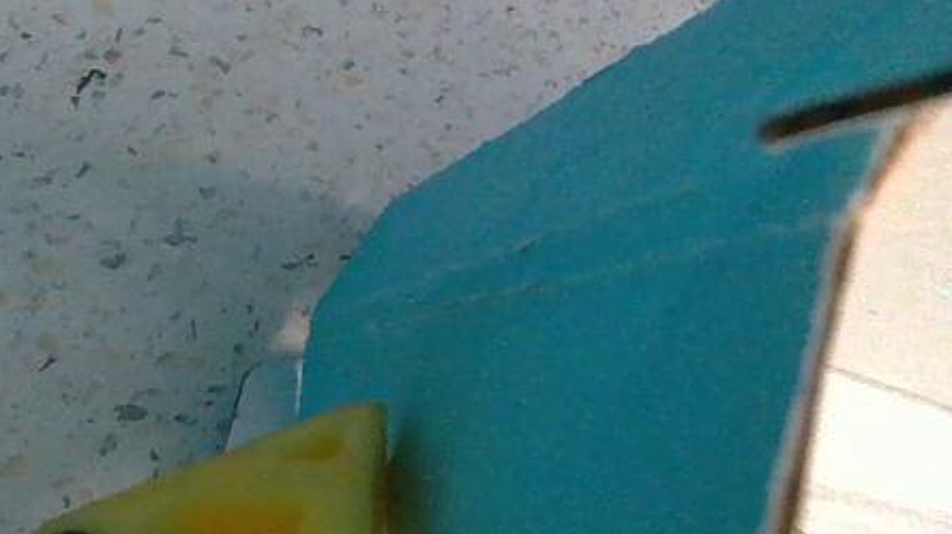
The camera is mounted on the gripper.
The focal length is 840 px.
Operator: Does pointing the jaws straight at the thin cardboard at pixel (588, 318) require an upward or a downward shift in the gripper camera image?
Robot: up
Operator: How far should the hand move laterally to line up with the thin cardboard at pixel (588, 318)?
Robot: right: 1.3 centimetres
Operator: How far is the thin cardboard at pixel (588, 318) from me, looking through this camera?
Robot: approximately 6.3 centimetres
